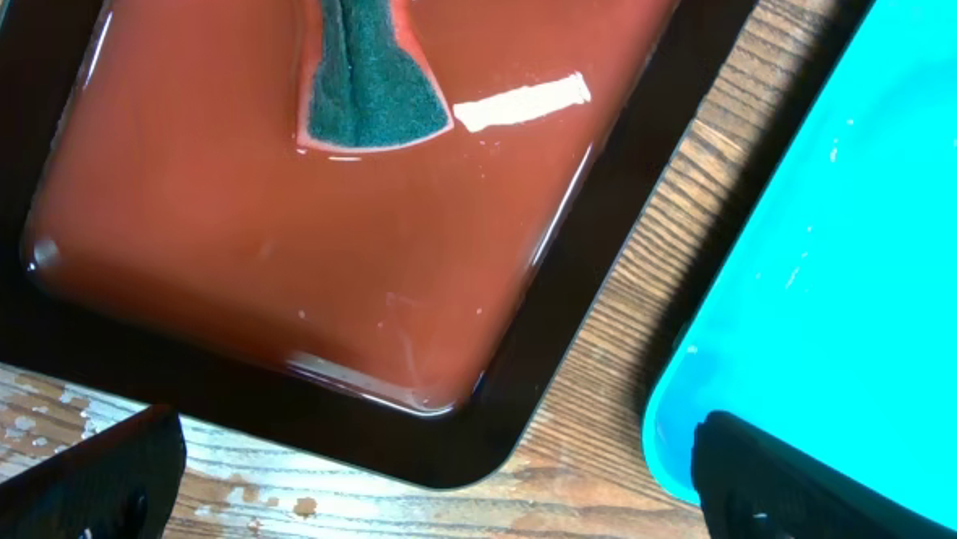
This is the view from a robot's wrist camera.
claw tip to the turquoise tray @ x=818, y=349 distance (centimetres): 24.7
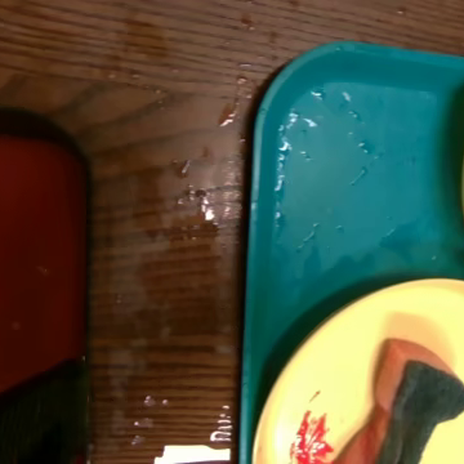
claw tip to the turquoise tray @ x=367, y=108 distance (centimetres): 16.3
